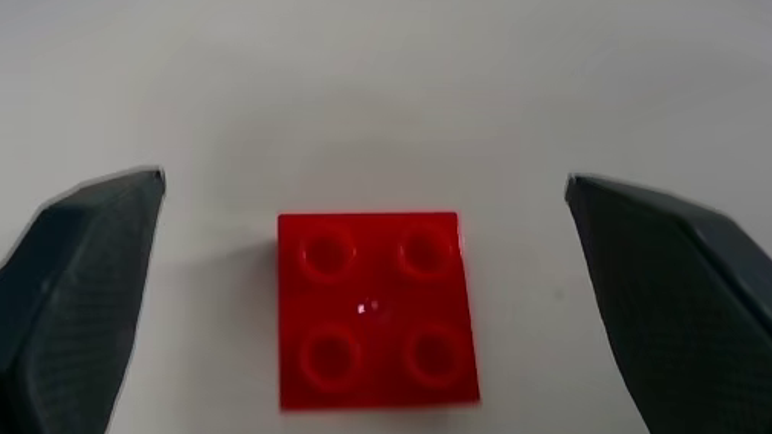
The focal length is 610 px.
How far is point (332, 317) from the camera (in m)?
0.099
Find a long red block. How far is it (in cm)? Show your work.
Pixel: (376, 335)
Endpoints: (375, 213), (380, 407)
Apparent span = √((380 - 375)² + (407 - 213)²) = 194 px
Actual span ≈ 3.1 cm
Depth = focal length · actual span / apparent span = 610 · 3.1 / 194 = 9.7 cm
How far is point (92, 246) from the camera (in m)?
0.072
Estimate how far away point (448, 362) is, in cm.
9.7
